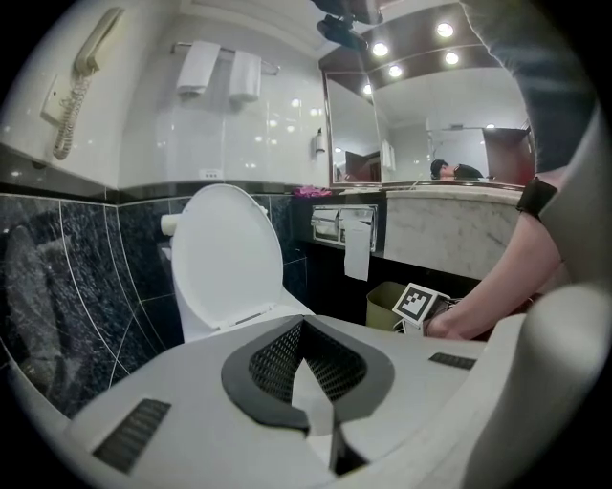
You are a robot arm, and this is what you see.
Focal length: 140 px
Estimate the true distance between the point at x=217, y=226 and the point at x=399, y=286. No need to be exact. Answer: approx. 94 cm
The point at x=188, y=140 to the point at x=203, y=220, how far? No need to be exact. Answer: approx. 41 cm
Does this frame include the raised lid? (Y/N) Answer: Y
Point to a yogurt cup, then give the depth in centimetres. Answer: yogurt cup not found
